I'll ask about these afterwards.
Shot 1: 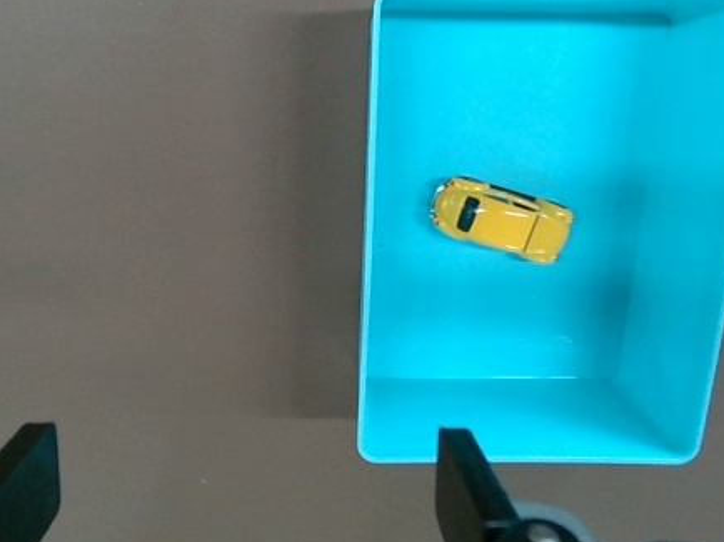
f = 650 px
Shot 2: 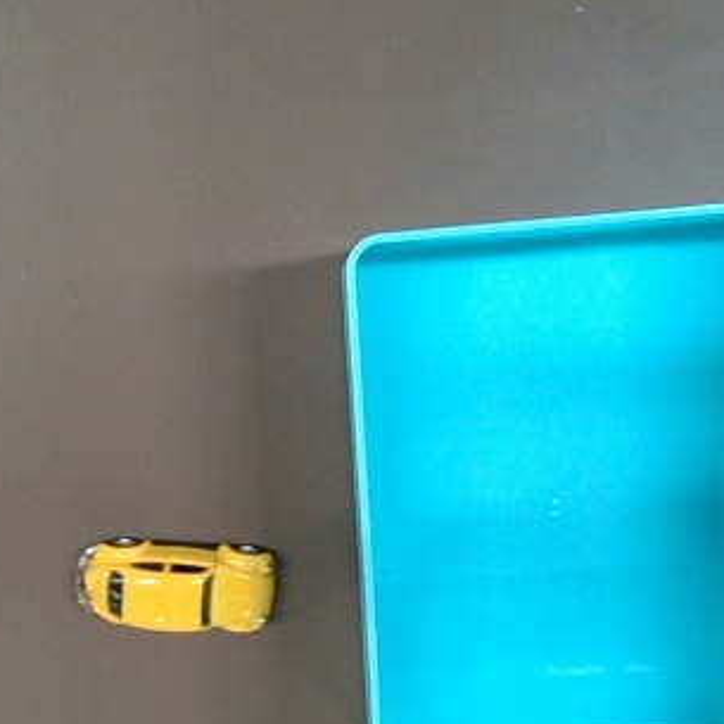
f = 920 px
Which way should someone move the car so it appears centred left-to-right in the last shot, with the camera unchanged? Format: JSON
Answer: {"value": "right"}
